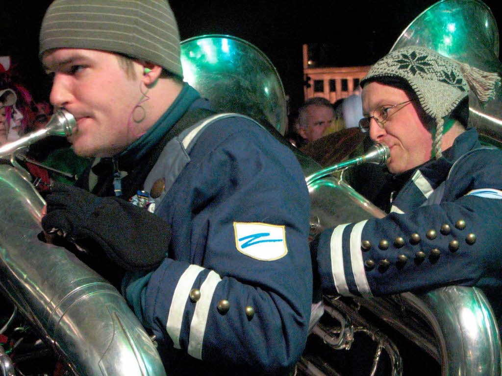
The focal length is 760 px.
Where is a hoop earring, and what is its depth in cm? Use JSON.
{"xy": [140, 106], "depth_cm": 124.5}
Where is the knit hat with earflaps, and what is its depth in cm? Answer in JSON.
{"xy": [433, 82], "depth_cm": 161.3}
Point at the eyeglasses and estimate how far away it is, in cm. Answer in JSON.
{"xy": [379, 116], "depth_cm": 168.2}
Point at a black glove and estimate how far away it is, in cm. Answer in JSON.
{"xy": [108, 227], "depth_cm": 109.8}
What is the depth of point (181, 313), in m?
1.09
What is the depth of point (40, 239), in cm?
119.2
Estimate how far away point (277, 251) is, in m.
1.11
